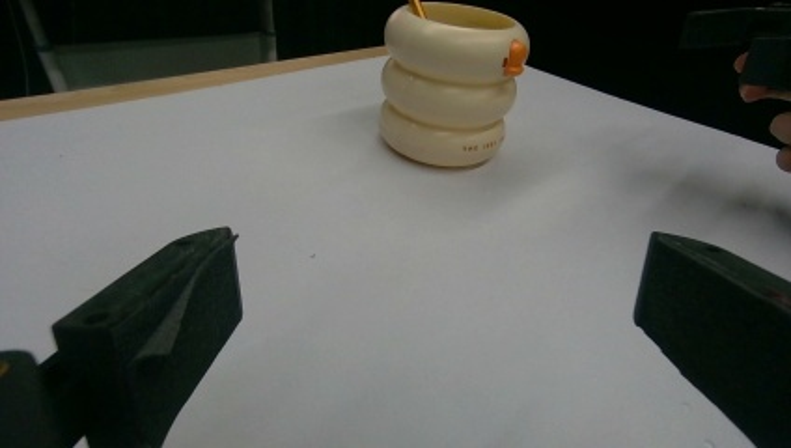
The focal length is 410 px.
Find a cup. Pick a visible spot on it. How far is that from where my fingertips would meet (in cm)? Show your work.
Where the fingertips would meet: pixel (430, 251), depth ≈ 11.4 cm
Cup: pixel (459, 51), depth ≈ 25.4 cm
Forward = object depth − fingertip depth = 25.4 − 11.4 = 14.0 cm
Right of the fingertips ≈ 3.0 cm
Down from the fingertips ≈ -11.6 cm
Total distance = √(forward² + right² + down²) = √(14.0² + 3.0² + (-11.6)²) = 18.4 cm
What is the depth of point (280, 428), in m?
0.149
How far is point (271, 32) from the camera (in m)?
1.676
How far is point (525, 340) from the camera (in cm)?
19.4
